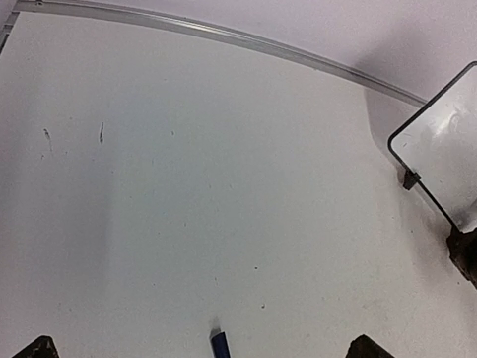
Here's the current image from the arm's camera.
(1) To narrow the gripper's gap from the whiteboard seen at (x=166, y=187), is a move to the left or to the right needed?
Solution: left
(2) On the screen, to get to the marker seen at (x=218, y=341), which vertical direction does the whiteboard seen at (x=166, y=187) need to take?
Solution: down
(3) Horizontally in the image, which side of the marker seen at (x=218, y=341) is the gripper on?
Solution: left
